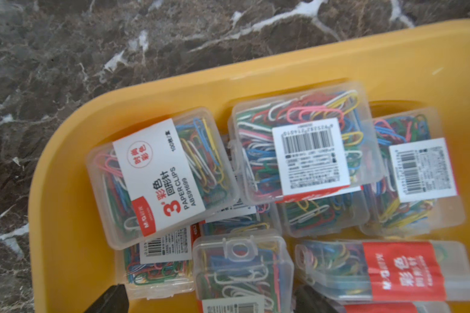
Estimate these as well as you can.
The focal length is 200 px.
**Determine how far the end effector tips are from the yellow tub at (436, 65).
(a) 28.0cm (b) 49.8cm (c) 15.7cm (d) 8.8cm**
c

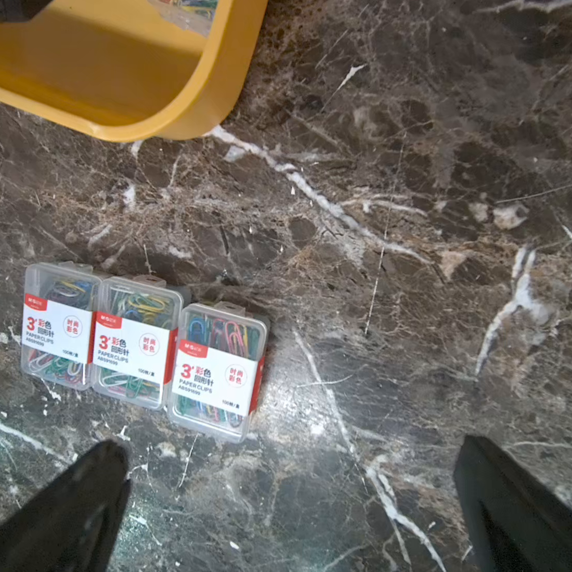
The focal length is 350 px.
**Determine how far the end effector tips are from the shallow yellow plastic storage tub at (98, 66).
(a) 23.3cm (b) 34.0cm (c) 49.5cm (d) 72.1cm**
a

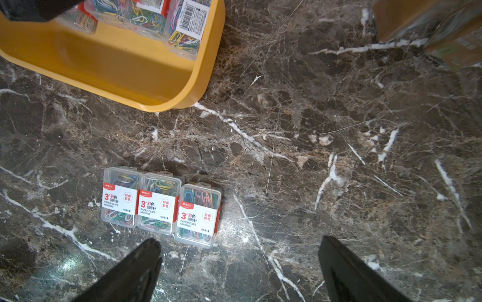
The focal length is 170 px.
**Determine how far the end effector tips are from the shallow yellow plastic storage tub at (114, 63).
(a) 99.8cm (b) 64.3cm (c) 41.4cm (d) 26.7cm**
d

